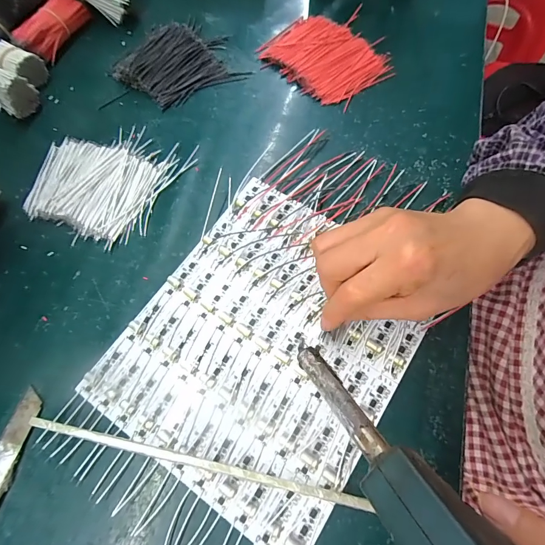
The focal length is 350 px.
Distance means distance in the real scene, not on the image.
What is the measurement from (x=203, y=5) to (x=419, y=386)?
487 mm

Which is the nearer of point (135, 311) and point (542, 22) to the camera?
point (135, 311)

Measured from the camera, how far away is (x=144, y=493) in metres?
0.24

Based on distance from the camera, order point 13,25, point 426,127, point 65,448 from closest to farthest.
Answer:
point 65,448 < point 426,127 < point 13,25

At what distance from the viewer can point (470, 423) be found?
329 mm

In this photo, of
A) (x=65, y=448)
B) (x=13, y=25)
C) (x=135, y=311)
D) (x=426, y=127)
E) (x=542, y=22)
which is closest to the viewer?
(x=65, y=448)

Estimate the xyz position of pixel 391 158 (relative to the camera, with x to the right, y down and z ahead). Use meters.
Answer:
(0.114, -0.109, 0.335)

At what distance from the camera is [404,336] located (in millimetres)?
270

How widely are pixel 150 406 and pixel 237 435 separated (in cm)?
6.6

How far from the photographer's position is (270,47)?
389 millimetres

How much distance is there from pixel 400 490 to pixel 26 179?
1.291ft

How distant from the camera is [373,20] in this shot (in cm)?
41.5

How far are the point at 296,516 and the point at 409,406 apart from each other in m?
0.11

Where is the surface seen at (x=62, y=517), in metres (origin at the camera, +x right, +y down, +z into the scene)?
(-0.138, 0.161, 0.230)

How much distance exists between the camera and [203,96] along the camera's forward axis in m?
0.38

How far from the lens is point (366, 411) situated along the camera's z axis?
25.1 cm

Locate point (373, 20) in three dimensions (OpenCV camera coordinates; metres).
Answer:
(0.120, -0.300, 0.415)

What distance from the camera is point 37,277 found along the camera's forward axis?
0.30 meters

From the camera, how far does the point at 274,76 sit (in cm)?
38.9

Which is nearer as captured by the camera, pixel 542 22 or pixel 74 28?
pixel 74 28

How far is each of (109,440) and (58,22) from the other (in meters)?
0.45

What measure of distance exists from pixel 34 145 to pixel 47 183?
0.06 m
